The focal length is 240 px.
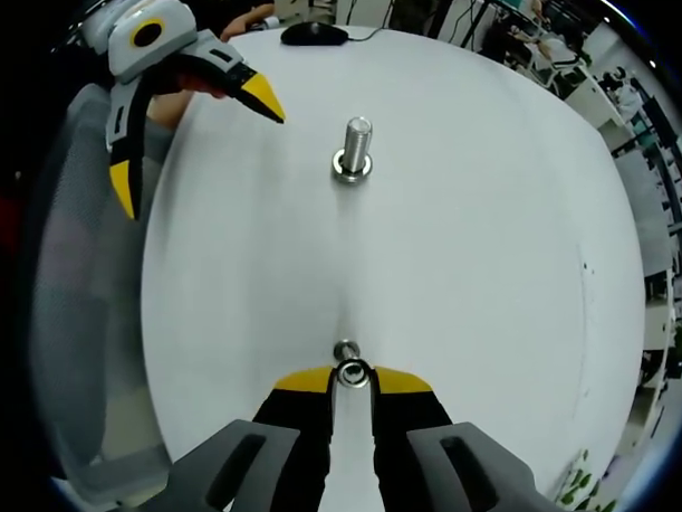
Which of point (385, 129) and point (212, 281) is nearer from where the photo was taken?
point (212, 281)

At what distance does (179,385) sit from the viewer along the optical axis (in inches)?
6.40

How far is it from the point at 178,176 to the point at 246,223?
0.114 metres

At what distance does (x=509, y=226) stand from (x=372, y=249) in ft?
0.546

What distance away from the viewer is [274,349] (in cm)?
17.8

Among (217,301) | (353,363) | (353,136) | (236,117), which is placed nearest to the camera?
(353,363)

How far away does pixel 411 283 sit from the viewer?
0.644 ft

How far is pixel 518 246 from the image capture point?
0.213m

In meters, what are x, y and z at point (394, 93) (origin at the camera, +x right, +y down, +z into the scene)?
(0.068, -0.210, 0.248)

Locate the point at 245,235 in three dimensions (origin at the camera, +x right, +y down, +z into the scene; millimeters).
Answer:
(-85, -19, 197)

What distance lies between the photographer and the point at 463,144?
23.6 centimetres

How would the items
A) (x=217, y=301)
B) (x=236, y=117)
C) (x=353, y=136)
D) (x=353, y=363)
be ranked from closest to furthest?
(x=353, y=363)
(x=353, y=136)
(x=217, y=301)
(x=236, y=117)

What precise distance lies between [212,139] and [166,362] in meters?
0.243

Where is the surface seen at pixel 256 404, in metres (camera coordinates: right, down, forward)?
(-0.074, 0.127, 0.166)

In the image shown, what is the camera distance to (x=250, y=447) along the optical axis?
46mm

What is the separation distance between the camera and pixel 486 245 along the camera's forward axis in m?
0.209

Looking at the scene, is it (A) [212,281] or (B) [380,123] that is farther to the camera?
(B) [380,123]

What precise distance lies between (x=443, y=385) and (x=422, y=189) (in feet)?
0.613

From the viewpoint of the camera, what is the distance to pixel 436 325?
0.621ft

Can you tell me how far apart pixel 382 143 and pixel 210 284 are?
8.52 inches

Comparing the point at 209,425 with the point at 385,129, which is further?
the point at 385,129

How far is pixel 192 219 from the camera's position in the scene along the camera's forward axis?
19.8 centimetres

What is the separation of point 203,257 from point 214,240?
19 mm
